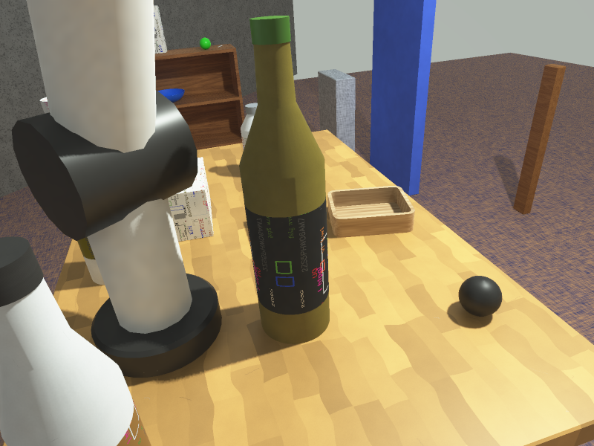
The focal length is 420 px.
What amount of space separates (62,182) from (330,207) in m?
0.388

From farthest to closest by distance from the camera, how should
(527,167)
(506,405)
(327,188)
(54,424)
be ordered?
(527,167)
(327,188)
(506,405)
(54,424)

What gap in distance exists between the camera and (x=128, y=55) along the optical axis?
10.87 inches

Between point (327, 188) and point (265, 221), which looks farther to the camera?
point (327, 188)

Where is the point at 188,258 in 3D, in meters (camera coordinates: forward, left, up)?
(0.581, 0.151, -0.049)

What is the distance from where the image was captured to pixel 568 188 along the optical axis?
2.185 metres

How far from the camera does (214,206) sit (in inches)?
28.10

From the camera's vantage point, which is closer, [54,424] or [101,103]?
[54,424]

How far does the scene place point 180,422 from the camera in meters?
0.362

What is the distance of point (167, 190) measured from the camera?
36.5cm

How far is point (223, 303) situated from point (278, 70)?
283mm

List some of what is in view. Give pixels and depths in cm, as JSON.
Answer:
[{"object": "ball", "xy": [480, 296], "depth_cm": 42.6}, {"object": "bottle", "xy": [284, 196], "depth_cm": 34.7}, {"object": "tray", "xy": [370, 206], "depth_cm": 67.2}]

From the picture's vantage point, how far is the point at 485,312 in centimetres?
42.9

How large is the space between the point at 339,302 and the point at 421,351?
0.107 metres

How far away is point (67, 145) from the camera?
29.4 cm

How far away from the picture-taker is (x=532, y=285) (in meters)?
1.543

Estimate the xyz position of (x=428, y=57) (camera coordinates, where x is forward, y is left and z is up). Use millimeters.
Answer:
(1887, -595, 746)

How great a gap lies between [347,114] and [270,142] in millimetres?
2110
